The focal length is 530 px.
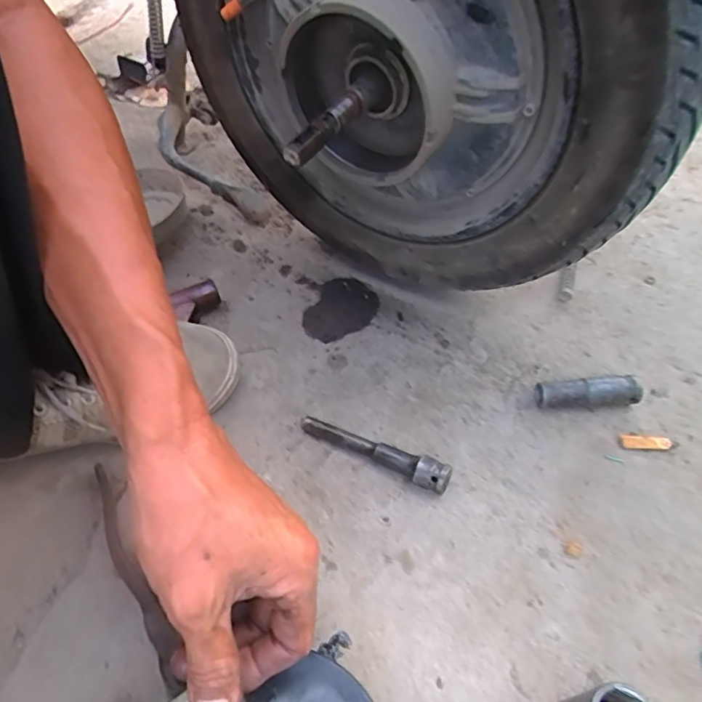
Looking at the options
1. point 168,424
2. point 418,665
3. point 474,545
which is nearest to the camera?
point 168,424

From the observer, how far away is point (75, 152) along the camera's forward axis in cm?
26.2

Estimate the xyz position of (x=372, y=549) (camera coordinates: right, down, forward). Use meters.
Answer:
(0.015, 0.138, 0.368)

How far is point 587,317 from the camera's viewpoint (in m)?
0.490

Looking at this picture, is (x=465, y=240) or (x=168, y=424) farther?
(x=465, y=240)

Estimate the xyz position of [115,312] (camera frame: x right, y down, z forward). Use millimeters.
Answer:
(-113, -18, 254)

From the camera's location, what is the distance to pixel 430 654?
0.327 metres

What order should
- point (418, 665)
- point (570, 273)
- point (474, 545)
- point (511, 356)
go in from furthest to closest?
point (570, 273) → point (511, 356) → point (474, 545) → point (418, 665)

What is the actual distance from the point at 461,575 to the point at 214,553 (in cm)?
18.8

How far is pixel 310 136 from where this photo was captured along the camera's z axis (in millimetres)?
328

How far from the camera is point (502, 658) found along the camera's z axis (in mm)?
323

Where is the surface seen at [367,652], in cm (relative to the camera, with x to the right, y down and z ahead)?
(1.0, 18.8, 33.1)

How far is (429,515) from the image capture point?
1.254 ft

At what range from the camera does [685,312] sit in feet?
1.580

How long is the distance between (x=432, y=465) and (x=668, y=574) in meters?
0.167

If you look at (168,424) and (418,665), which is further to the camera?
(418,665)

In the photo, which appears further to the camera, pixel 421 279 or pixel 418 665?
pixel 421 279

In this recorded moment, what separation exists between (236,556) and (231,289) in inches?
13.88

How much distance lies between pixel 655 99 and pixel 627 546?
27.9 cm

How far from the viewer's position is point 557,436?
41.3cm

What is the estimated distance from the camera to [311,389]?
45.6cm

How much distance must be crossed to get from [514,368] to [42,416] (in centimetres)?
37.4

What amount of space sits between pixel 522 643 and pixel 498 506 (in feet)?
0.291
